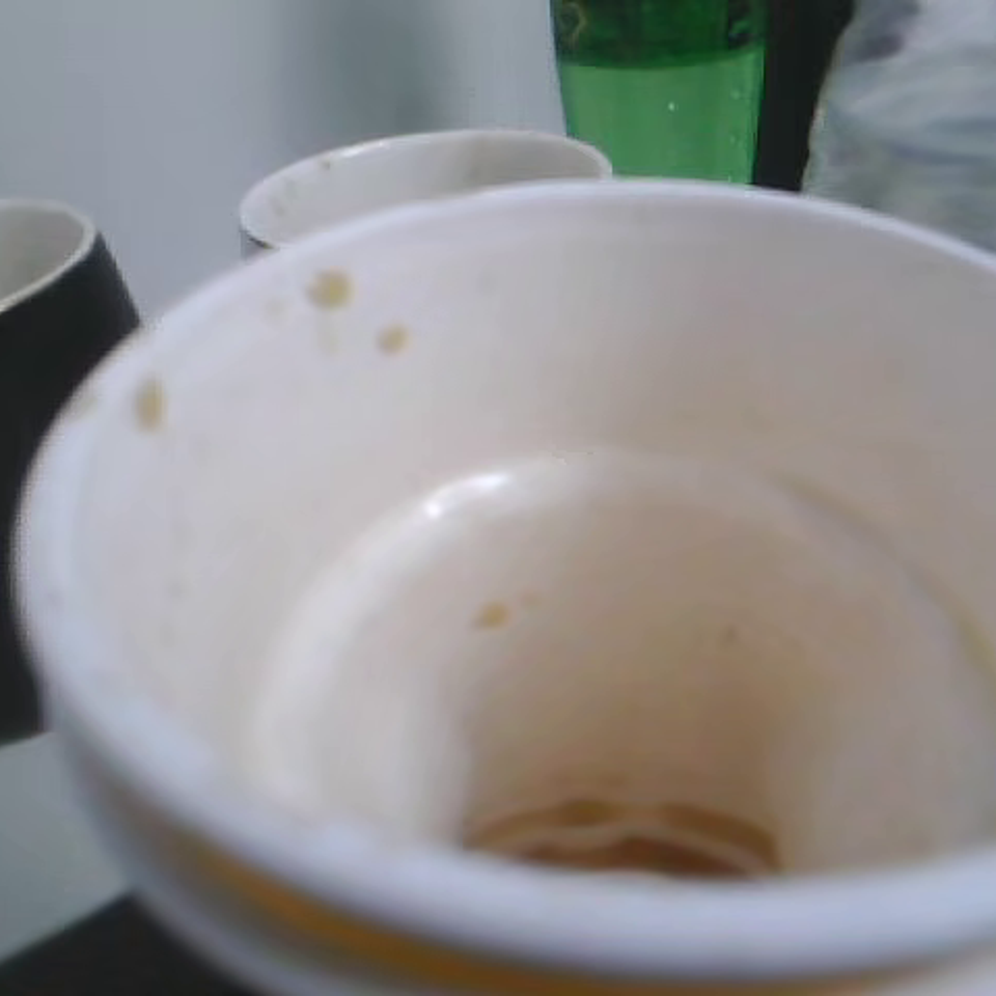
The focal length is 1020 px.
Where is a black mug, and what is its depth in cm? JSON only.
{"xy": [30, 299], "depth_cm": 18.7}
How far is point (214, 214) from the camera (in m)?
0.337
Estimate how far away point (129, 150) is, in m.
0.313
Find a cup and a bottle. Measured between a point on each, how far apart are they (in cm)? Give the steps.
Cup: pixel (320, 191), depth ~ 24.4 cm
Bottle: pixel (658, 73), depth ~ 27.2 cm
Gap across the image ~ 9.1 cm
Depth gap = 27.2 - 24.4 = 2.8 cm
Distance = sqrt(gap across the image**2 + depth gap**2) = sqrt(9.1**2 + 2.8**2) = 9.5 cm
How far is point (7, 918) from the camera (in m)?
0.175
